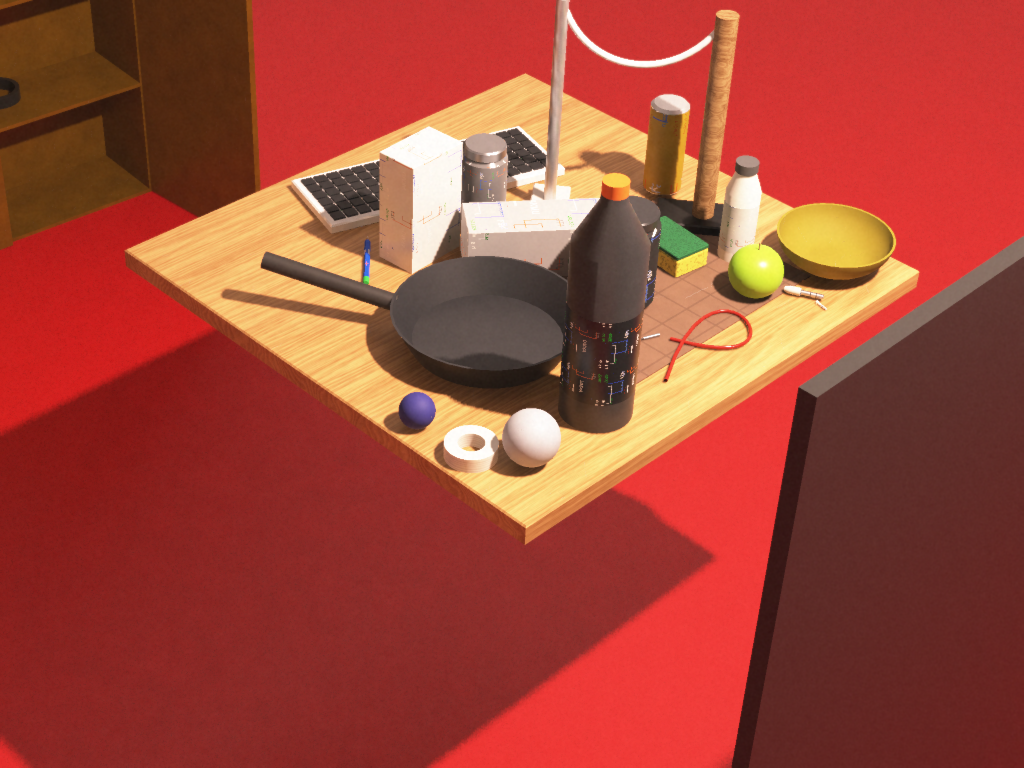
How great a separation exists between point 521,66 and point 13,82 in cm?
130.5

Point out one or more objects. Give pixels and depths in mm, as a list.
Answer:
- ball (417,410): 2052 mm
- pencil (366,261): 2337 mm

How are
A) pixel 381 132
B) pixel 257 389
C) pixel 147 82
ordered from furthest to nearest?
pixel 381 132, pixel 147 82, pixel 257 389

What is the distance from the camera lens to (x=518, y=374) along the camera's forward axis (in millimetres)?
2119

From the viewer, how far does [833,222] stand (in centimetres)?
243.0

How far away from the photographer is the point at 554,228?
2296 mm

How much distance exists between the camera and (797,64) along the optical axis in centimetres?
454.4

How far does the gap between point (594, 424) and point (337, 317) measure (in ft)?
1.237

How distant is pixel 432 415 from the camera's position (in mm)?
2063

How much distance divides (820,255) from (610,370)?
19.53 inches

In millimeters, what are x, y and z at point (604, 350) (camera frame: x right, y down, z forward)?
(103, -37, 2015)

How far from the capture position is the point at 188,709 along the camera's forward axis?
2.762m

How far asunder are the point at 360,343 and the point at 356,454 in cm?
107.1

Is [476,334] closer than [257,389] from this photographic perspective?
Yes

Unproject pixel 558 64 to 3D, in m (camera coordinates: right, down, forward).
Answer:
(0.060, -0.411, 2.332)

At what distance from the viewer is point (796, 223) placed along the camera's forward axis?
2.417 meters

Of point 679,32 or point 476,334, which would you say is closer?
point 476,334

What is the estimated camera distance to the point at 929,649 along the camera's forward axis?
2.078m
